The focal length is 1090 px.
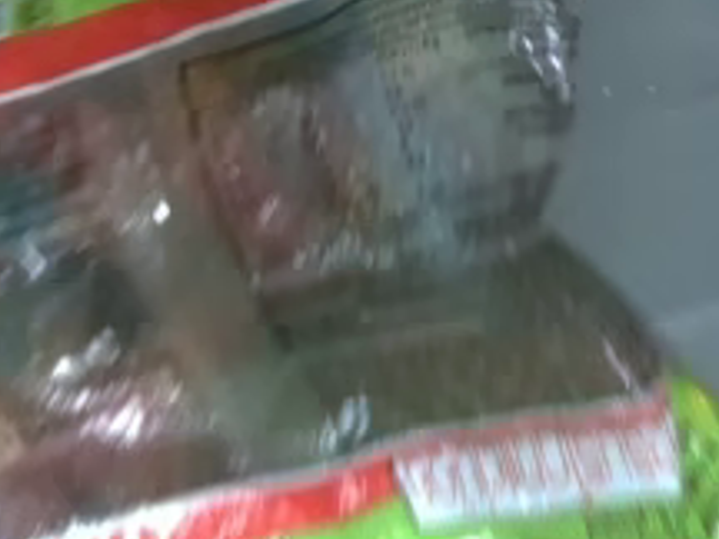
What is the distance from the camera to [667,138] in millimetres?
212

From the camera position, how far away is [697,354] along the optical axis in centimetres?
21.6

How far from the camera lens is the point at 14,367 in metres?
0.159

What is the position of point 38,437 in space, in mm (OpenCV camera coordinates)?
(-48, 25, 158)

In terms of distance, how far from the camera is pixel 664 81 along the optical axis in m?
0.210

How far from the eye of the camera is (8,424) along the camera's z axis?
0.519 ft

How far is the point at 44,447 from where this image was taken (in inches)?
6.23

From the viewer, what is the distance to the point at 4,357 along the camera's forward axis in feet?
0.520

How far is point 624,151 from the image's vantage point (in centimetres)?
21.1

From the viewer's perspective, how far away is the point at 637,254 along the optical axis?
21.2cm
